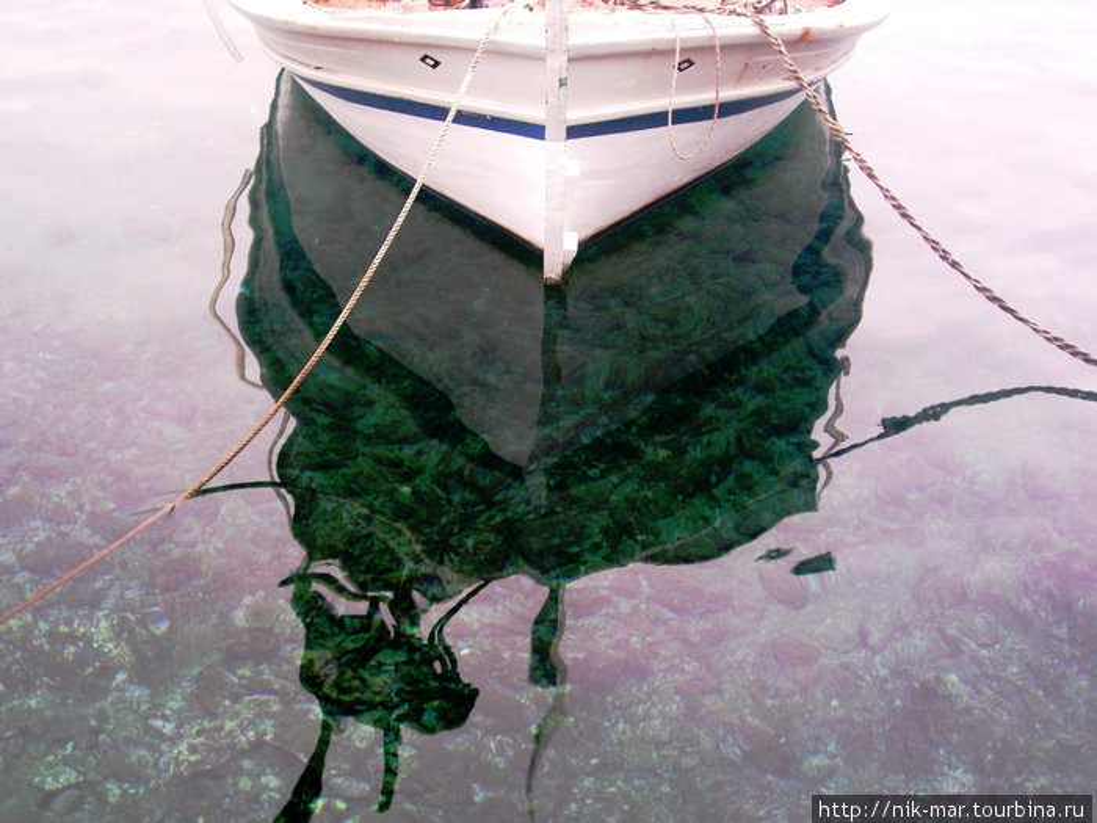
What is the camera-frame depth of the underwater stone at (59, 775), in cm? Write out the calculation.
Opposite edges: (34, 778), (84, 778)
Actual size parallel to the image plane ≈ 16.8 cm
Apparent size = 84 − 34 = 50 px
Focal length ≈ 750 px
Distance from the camera = focal length × actual size / apparent size = 750 × 16.8 / 50 = 252.0 cm
